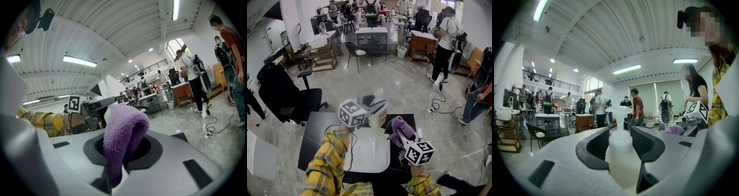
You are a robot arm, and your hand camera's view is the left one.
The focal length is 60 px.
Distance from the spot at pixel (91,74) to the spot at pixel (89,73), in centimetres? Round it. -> Best guess: 11 cm.
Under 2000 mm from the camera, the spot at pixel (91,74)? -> No.
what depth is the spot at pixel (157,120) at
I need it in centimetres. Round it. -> Its depth is about 160 cm.
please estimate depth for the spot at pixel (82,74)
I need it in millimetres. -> The camera is 2450 mm from the spot at pixel (82,74).
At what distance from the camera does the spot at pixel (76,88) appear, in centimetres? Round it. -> It's 346 cm away.
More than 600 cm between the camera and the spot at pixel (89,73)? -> No.
